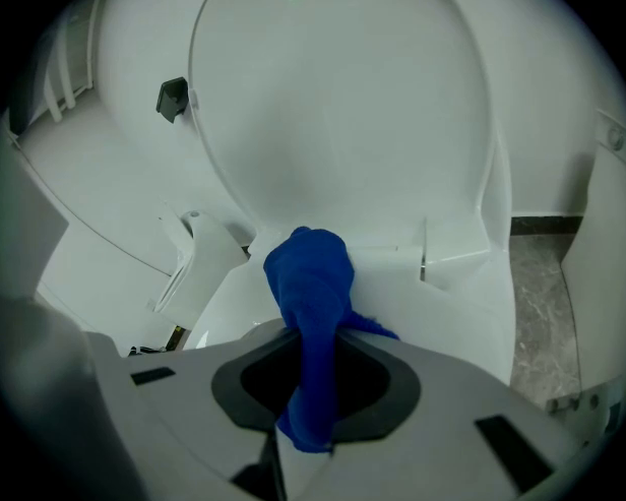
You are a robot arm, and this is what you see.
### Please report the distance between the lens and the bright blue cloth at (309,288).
approx. 10.3 centimetres

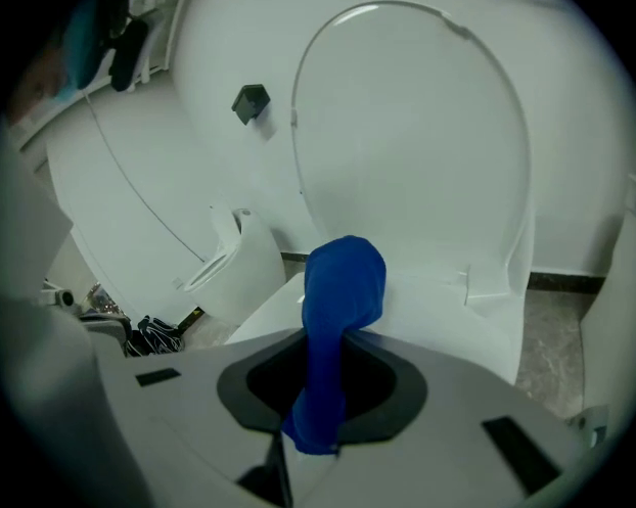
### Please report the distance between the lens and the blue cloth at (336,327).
approx. 9.6 centimetres

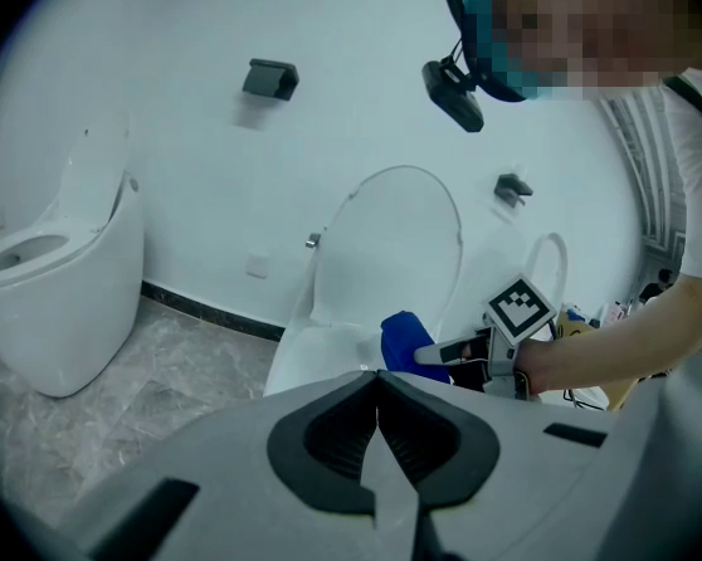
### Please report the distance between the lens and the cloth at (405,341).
approx. 28.0 centimetres

